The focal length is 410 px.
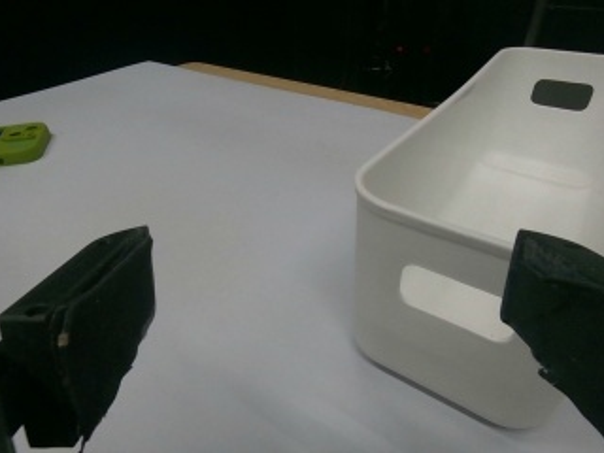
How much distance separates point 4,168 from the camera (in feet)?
1.211

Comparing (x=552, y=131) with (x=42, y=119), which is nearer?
(x=552, y=131)

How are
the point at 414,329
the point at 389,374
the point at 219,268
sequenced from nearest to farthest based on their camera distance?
the point at 414,329, the point at 389,374, the point at 219,268

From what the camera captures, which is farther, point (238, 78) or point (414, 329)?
point (238, 78)

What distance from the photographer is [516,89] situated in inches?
13.41

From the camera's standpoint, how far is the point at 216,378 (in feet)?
0.641

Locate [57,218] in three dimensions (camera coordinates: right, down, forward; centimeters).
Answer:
(-18.7, -0.6, 30.5)

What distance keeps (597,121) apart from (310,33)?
1.419 meters

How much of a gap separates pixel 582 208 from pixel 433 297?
6.31 inches

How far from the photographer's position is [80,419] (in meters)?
0.061

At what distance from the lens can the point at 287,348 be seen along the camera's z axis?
210 millimetres

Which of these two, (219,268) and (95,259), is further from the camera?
(219,268)

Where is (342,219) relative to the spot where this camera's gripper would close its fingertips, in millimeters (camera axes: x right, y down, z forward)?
(25, -11, 187)

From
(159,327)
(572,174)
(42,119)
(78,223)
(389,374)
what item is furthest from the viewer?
(42,119)

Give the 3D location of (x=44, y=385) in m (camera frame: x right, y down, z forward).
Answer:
(-0.038, 0.024, 0.059)

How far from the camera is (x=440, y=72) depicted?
5.777ft

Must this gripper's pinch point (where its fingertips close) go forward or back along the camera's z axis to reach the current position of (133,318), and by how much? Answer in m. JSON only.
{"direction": "back", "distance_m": 0.035}

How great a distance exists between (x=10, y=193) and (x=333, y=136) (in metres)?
0.298

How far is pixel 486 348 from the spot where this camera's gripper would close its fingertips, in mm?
82

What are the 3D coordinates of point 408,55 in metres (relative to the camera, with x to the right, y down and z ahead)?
(0.515, -0.828, 1.999)

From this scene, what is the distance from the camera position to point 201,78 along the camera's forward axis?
0.595m

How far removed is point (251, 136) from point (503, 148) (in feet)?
0.777

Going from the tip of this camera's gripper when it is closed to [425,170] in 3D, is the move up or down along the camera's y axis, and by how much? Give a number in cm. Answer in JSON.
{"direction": "up", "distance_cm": 3.7}

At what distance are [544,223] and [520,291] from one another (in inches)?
9.76

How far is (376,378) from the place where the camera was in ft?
0.640

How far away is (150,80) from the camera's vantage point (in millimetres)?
591

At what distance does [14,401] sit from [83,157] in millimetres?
381
